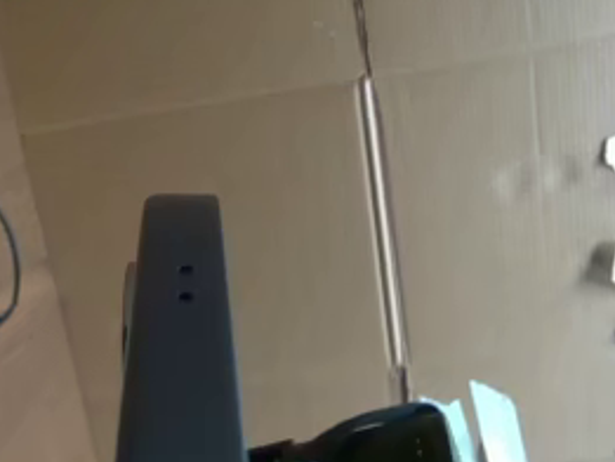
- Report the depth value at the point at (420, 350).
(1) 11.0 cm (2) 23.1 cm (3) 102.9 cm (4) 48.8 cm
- 3
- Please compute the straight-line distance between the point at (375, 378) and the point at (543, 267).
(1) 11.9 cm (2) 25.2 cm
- 2
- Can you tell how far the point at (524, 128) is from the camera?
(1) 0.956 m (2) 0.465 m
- 1
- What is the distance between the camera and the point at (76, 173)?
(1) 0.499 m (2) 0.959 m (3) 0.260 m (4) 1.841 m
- 2
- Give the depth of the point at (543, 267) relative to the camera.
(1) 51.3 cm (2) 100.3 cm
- 2
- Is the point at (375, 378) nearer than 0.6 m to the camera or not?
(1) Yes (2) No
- 2
